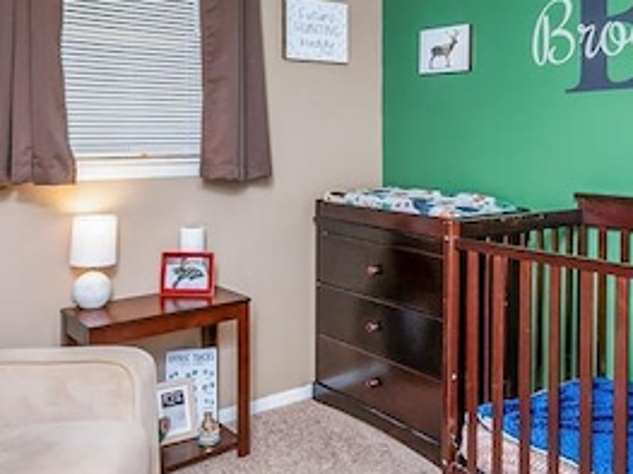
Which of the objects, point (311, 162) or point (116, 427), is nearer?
point (116, 427)

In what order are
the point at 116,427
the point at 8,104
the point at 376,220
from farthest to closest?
1. the point at 376,220
2. the point at 8,104
3. the point at 116,427

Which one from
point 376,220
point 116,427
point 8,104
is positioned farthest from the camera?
point 376,220

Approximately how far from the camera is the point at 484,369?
2365 millimetres

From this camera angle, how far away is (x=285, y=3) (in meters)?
3.27

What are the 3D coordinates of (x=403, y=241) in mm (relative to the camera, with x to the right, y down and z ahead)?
(357, 18, 2865)

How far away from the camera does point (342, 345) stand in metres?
3.30

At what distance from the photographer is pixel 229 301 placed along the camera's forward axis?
2.83 m

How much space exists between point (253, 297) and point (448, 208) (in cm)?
104

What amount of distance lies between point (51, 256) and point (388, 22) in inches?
77.9

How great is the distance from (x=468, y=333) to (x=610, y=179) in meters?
0.97

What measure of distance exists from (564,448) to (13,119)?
2078 mm

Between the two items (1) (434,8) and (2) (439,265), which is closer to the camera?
(2) (439,265)

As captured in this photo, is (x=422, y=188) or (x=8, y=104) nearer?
(x=8, y=104)

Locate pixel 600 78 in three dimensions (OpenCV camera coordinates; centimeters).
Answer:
(107, -60, 261)

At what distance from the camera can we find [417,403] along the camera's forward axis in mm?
2858

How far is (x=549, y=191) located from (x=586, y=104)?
37 centimetres

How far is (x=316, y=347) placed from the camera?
350 cm

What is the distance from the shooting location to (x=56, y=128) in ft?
8.56

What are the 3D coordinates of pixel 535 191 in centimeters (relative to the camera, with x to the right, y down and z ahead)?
(91, -19, 291)

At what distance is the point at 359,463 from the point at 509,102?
1606 millimetres

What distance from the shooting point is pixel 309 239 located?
11.3 feet

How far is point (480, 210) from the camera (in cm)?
284
